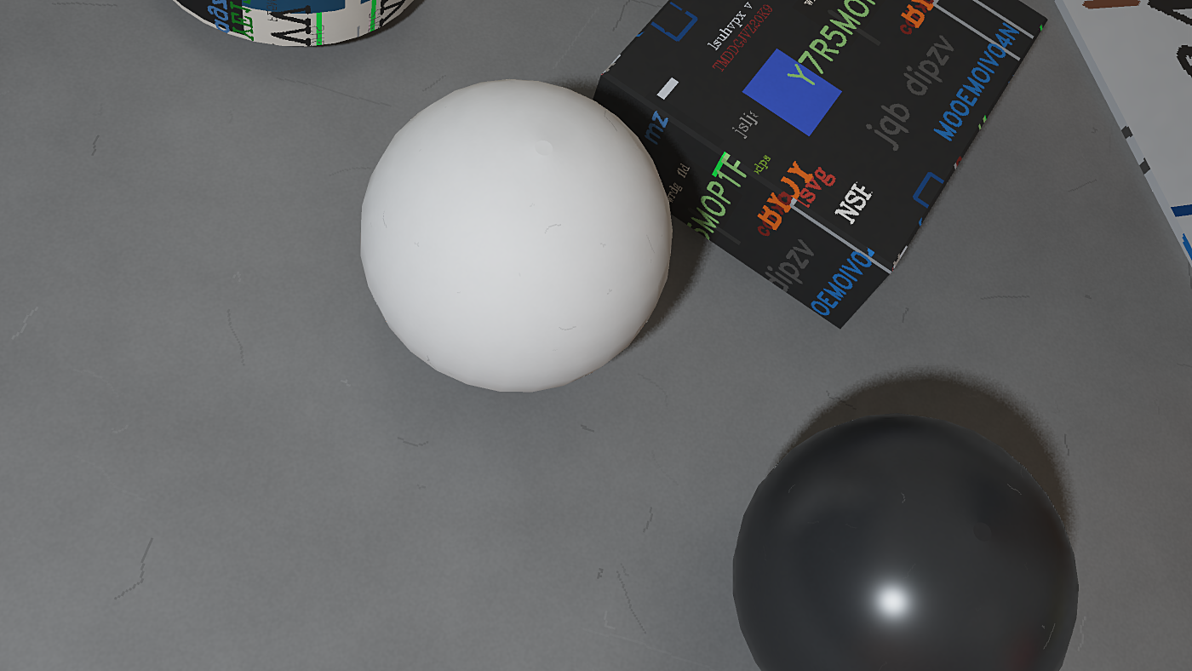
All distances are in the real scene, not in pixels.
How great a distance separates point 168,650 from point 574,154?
0.354 ft

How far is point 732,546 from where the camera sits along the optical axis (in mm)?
225

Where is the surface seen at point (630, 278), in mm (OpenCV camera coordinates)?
(6, -10, 194)

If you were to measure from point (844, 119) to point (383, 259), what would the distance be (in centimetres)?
10.5

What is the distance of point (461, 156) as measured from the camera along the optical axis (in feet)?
0.612

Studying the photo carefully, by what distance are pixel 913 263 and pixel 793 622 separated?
0.370ft

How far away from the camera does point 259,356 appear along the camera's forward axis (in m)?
0.221

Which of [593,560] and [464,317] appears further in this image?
[593,560]

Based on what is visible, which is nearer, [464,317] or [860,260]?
[464,317]

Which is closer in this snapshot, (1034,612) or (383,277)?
(1034,612)

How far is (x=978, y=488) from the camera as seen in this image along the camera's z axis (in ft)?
0.581

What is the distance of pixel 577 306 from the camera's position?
0.189 m

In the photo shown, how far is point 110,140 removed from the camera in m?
0.235

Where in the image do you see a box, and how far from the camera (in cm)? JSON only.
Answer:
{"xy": [815, 124], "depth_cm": 24.0}

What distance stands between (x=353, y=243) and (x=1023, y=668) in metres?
0.147

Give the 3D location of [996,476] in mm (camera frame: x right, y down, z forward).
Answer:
(63, 22, 181)

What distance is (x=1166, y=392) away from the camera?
263 millimetres

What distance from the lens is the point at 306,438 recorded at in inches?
8.51
